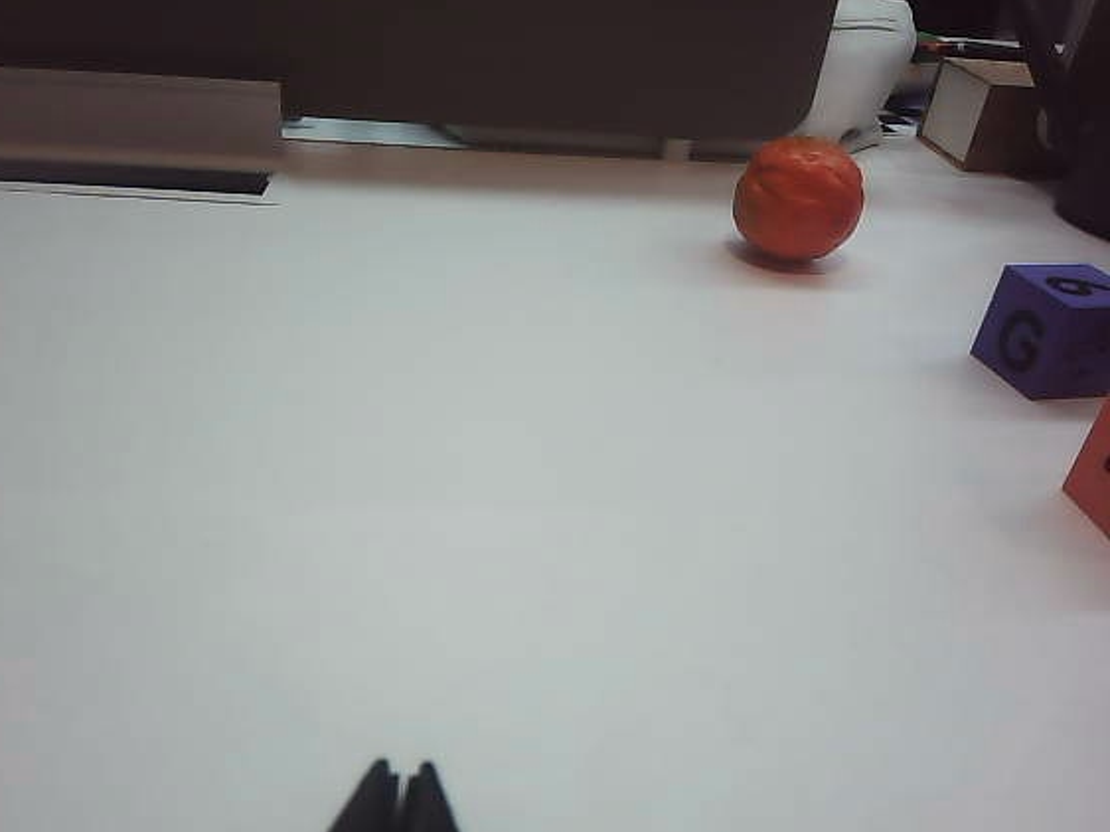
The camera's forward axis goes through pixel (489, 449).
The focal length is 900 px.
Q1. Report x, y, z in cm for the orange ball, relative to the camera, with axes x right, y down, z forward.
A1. 18.6, -15.7, 53.9

